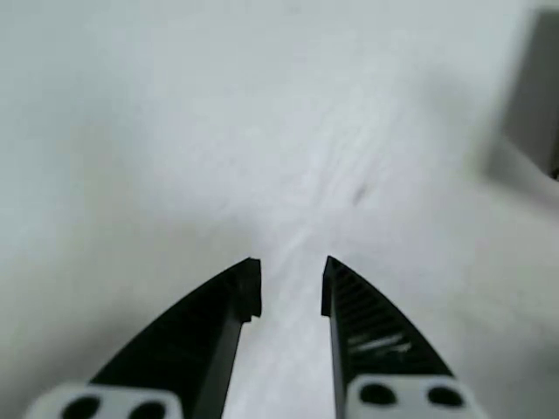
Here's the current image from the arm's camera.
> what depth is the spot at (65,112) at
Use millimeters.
210 mm
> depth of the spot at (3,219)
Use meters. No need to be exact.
0.18 m
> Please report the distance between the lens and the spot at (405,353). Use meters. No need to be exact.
0.09 m
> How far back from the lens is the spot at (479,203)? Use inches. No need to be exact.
8 in
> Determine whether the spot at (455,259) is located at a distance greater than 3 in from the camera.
yes
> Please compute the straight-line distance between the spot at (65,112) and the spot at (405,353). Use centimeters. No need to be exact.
20 cm
